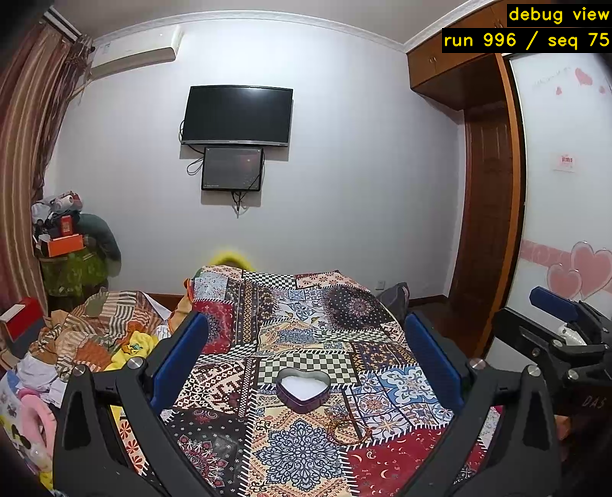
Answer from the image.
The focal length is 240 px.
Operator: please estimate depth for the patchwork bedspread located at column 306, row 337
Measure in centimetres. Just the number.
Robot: 63
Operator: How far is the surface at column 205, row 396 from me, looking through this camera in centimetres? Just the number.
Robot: 34
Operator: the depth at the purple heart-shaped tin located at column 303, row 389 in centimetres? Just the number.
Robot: 37
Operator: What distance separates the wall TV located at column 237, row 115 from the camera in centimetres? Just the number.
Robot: 134
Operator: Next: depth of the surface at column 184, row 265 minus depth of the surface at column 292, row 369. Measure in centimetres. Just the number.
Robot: 112
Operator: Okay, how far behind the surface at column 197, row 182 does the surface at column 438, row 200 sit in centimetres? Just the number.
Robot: 47
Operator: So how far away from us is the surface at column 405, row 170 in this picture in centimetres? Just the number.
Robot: 177
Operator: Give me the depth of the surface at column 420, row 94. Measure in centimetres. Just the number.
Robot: 166
